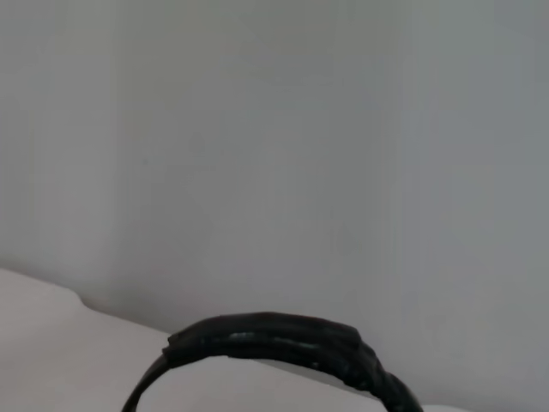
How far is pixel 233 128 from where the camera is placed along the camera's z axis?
0.458m

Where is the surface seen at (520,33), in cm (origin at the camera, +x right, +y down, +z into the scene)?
(16.0, -11.6, 35.0)

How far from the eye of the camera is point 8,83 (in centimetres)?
56.7

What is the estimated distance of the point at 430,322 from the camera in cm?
42.1

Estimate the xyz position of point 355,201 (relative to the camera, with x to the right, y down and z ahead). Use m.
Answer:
(0.062, -0.005, 0.424)

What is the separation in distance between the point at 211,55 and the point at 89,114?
156mm

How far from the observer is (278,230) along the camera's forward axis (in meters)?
0.461

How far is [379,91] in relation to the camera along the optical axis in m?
0.397

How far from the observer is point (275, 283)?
18.62 inches

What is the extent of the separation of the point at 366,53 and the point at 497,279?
0.196 m

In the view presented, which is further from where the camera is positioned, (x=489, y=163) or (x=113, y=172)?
(x=113, y=172)

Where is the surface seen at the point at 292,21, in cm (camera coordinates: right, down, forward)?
(0.9, -14.8, 41.4)

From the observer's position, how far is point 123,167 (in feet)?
1.713

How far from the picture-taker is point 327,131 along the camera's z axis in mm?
422

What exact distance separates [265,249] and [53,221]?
26.3 cm

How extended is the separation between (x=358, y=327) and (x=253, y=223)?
13.0 cm

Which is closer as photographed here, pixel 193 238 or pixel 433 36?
pixel 433 36

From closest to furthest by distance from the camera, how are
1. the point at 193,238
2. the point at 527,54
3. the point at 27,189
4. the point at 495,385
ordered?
the point at 527,54 < the point at 495,385 < the point at 193,238 < the point at 27,189

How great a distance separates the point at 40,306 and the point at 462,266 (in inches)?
16.02

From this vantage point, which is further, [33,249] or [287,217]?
[33,249]

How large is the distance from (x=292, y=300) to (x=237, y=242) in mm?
74

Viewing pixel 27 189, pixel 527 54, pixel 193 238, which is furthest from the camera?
pixel 27 189

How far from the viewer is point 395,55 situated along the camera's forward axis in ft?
1.267
